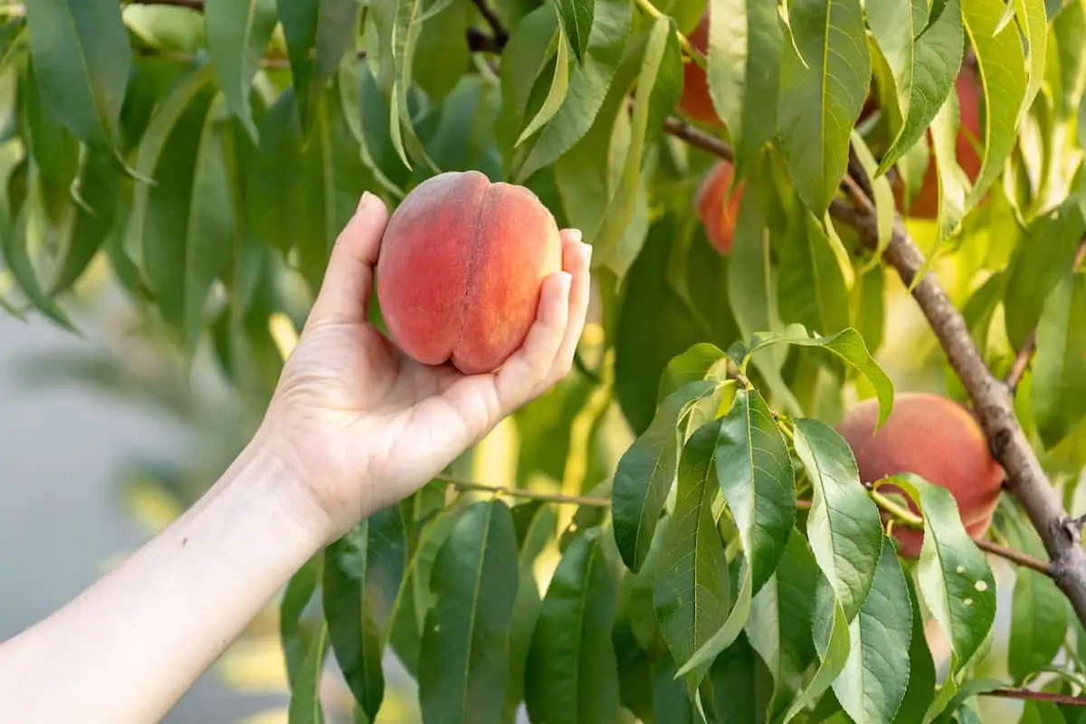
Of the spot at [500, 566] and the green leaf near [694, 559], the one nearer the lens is the green leaf near [694, 559].
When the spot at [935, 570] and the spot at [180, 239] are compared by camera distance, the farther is the spot at [180, 239].
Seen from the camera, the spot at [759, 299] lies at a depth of 92.0 cm.
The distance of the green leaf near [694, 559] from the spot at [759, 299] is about 25.2 cm.
